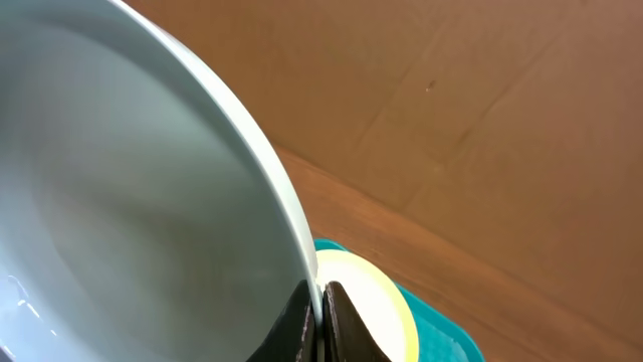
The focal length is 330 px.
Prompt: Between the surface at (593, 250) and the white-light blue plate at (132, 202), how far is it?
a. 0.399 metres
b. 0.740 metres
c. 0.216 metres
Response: b

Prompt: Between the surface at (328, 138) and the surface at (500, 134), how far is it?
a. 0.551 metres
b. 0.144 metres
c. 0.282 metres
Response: c

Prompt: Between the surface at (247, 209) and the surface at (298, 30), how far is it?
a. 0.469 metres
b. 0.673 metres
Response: a

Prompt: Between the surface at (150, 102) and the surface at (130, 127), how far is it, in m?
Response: 0.013 metres

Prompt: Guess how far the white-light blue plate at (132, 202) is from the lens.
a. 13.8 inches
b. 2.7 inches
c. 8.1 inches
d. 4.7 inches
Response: d

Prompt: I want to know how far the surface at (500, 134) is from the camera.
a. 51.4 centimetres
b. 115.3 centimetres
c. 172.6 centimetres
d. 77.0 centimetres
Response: a

